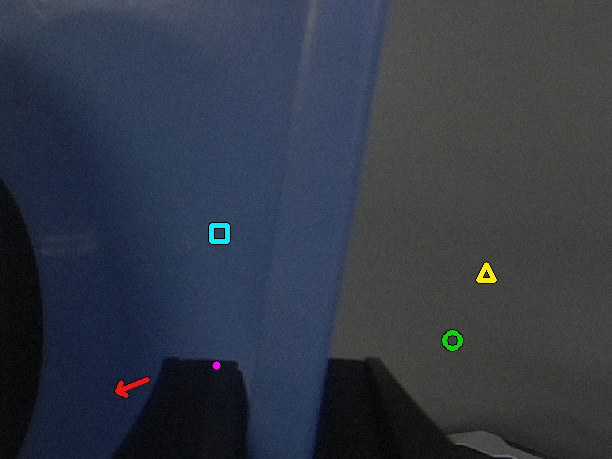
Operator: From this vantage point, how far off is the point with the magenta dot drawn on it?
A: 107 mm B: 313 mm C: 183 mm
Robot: A
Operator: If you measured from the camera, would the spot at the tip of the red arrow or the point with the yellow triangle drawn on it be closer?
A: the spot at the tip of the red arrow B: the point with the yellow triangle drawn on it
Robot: A
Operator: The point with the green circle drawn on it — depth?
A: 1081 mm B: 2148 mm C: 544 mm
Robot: A
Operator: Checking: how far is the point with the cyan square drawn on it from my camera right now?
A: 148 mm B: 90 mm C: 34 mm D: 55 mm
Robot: A
